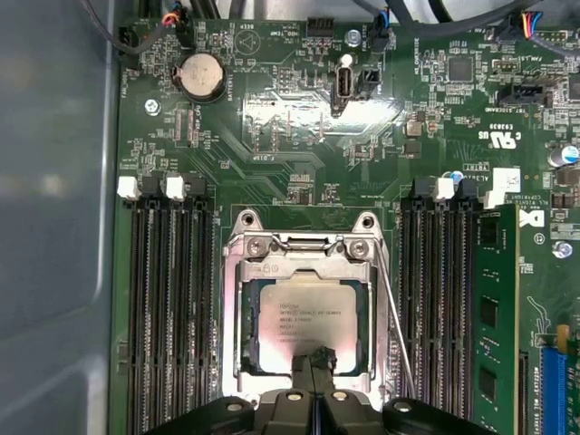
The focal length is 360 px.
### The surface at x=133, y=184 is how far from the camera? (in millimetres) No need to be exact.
151 millimetres

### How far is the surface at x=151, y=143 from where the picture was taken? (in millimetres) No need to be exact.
170 millimetres

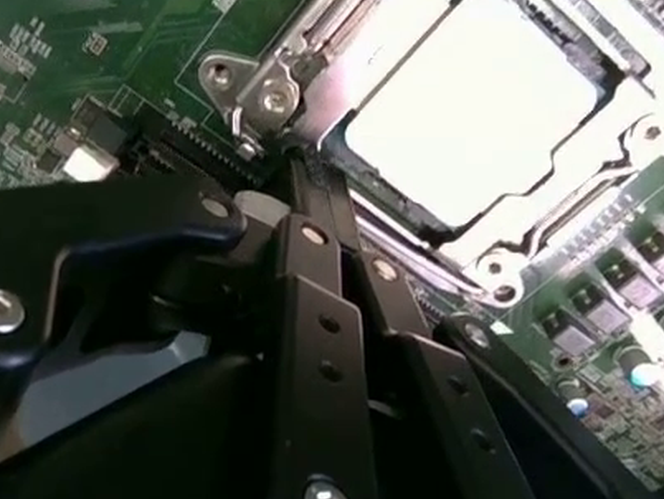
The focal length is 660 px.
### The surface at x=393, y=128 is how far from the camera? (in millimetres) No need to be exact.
146 millimetres

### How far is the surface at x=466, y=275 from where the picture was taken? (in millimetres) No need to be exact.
172 millimetres

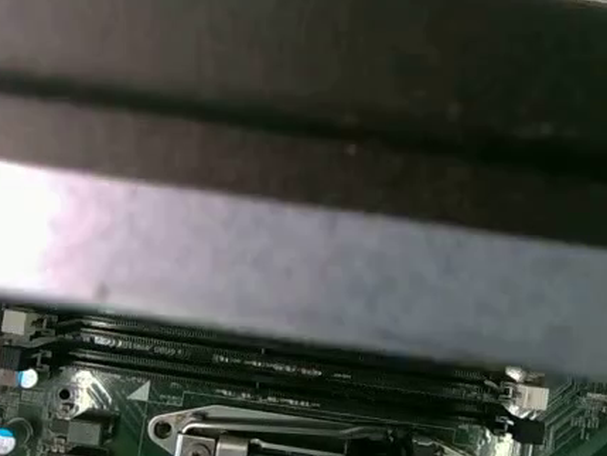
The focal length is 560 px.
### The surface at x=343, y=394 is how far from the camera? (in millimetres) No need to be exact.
173 millimetres

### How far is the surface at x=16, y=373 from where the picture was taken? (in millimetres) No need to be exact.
174 millimetres

